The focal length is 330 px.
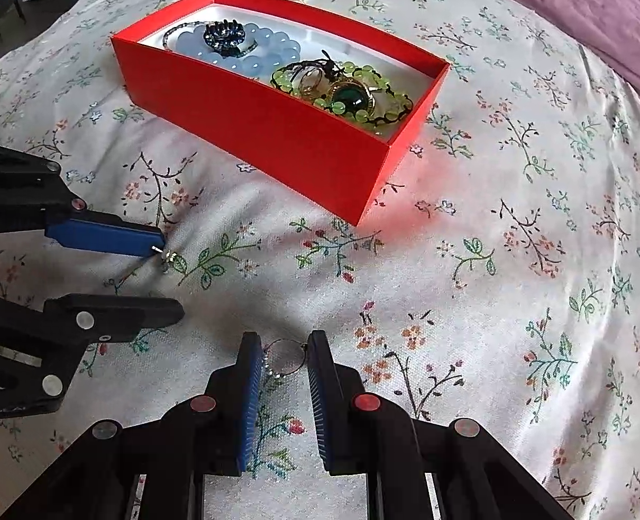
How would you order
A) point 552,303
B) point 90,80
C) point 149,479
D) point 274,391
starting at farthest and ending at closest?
point 90,80
point 552,303
point 274,391
point 149,479

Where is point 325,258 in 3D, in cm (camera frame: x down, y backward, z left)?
(-0.1, -14.5, -0.2)

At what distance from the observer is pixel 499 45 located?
0.240 meters

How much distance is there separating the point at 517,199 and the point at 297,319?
0.154 m

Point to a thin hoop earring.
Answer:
[284,356]

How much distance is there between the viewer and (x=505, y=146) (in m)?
0.192

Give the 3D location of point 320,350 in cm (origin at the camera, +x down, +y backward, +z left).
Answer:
(3.0, -10.5, 0.0)

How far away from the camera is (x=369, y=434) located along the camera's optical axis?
0.072 metres

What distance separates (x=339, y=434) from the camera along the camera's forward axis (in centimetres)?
7.2

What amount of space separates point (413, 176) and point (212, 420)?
0.522ft

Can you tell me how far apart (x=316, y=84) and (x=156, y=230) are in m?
0.105

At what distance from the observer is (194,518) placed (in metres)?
0.045

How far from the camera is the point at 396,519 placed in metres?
0.045

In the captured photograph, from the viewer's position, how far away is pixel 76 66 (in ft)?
0.648

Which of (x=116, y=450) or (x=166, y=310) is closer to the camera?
(x=116, y=450)

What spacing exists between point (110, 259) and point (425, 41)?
0.297 m

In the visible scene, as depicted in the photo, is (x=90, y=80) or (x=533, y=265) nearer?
(x=533, y=265)

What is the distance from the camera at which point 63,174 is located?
6.00 inches
